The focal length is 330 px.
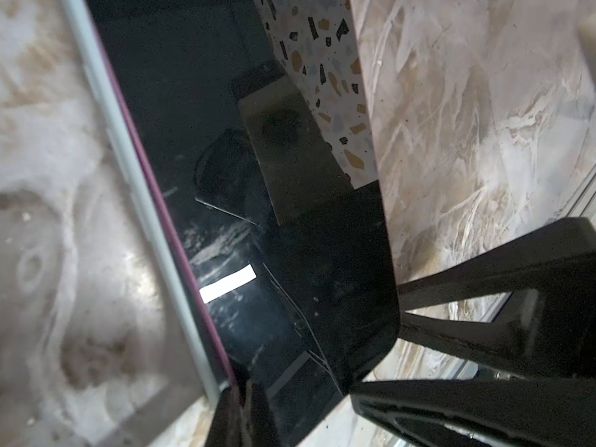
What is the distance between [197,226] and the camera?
8.9 cm

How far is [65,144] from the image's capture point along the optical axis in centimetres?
6.3

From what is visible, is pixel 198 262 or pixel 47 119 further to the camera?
pixel 198 262

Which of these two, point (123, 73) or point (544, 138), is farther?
point (544, 138)

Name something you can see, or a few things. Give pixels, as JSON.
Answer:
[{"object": "clear case", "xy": [138, 195]}]

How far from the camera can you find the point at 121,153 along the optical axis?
2.82 inches

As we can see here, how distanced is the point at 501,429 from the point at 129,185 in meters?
0.111

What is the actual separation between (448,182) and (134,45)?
0.169 m

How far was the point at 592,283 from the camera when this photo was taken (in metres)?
0.123

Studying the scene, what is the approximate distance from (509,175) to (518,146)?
0.064 feet

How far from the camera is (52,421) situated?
0.071 meters

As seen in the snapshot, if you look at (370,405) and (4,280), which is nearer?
(4,280)

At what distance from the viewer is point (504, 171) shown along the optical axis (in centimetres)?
24.5

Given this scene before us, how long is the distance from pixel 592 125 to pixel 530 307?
1.156ft

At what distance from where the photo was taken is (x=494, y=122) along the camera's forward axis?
0.218m

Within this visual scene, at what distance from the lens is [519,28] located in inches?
8.56

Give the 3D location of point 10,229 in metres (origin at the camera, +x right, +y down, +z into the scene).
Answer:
(-0.059, 0.001, 0.059)

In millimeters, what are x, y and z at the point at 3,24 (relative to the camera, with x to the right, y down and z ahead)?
(-55, -35, 53)
